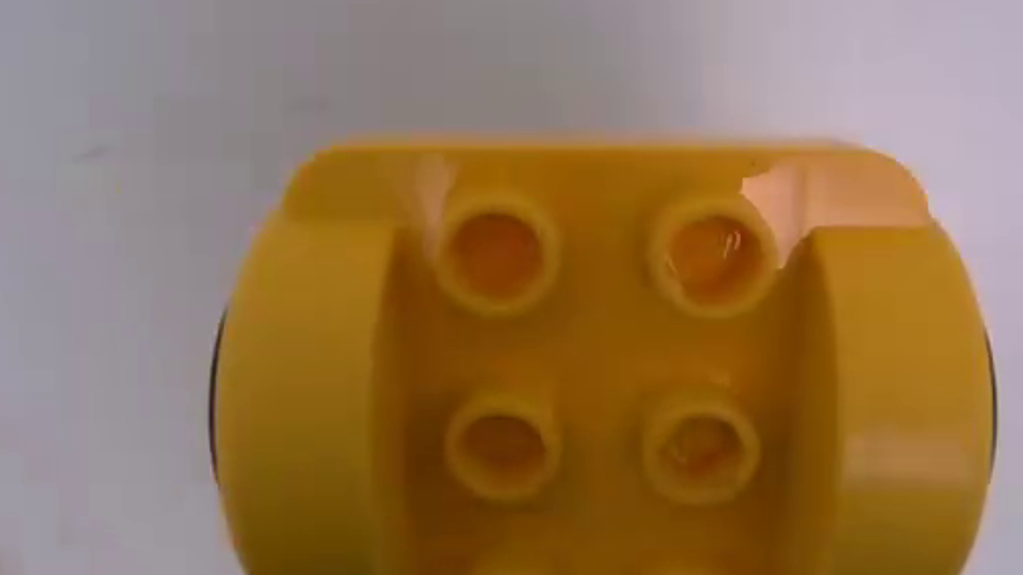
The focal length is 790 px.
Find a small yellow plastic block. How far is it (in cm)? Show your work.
Position in the image: (598, 424)
Edges: (218, 475), (987, 475)
Size in the image = 987 - 218 = 769 px
True size ≈ 6.0 cm
Depth = focal length * true size / size in the image = 790 * 6.0 / 769 = 6.2 cm
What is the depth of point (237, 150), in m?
0.154
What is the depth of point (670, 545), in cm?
7.0
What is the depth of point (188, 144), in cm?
15.5
